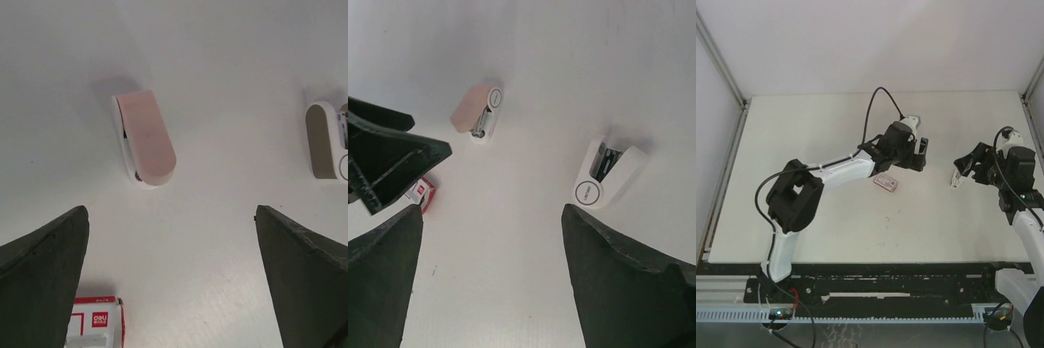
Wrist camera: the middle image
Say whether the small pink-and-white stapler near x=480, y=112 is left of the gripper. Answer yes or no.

Yes.

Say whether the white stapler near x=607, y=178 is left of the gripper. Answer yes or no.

No.

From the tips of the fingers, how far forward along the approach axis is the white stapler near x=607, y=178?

3.2 inches.

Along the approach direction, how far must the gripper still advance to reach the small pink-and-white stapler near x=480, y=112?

7.1 inches.

